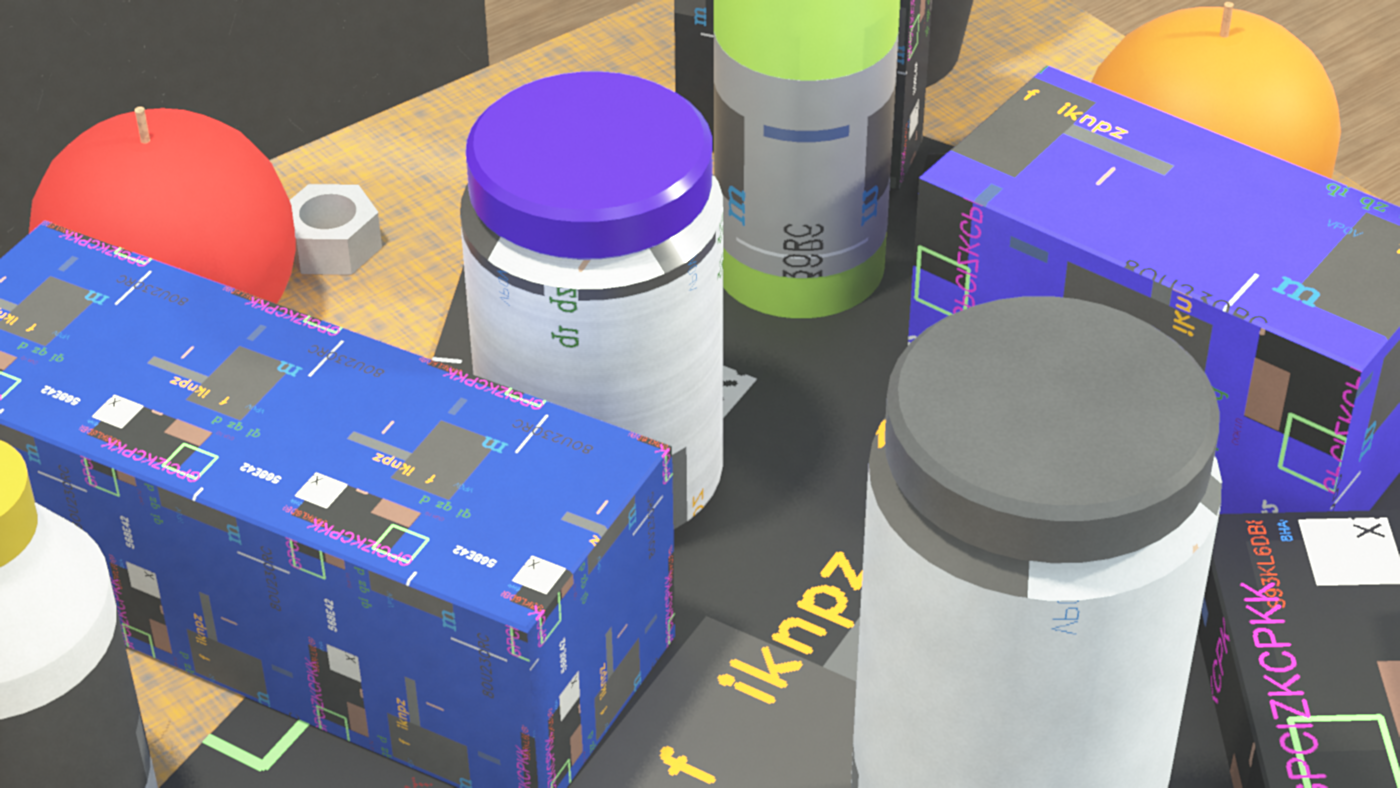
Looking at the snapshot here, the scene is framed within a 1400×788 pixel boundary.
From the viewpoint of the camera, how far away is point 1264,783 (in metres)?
0.58

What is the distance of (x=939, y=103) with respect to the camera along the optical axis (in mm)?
813

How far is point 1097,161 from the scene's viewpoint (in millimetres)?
668

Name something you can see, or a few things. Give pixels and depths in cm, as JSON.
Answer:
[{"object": "nut", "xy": [334, 229], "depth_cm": 74.5}, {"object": "box", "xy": [1192, 269], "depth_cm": 63.5}]

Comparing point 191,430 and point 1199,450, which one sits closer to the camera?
point 1199,450

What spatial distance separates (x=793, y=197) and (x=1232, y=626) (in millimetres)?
177

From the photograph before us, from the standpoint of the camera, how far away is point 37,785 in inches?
21.91

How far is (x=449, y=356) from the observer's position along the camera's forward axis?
722mm

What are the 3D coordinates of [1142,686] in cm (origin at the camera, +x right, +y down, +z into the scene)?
(8.6, 5.7, 49.7)

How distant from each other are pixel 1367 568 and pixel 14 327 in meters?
0.34

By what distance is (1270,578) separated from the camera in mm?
621

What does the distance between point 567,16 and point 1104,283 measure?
1357mm

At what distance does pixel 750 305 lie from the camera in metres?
0.74

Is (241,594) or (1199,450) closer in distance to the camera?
(1199,450)

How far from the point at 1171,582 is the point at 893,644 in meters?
0.06

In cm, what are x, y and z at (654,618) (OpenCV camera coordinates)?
(-1.1, 5.5, 62.5)

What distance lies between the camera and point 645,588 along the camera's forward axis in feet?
2.01

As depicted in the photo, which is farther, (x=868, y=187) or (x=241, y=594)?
(x=868, y=187)
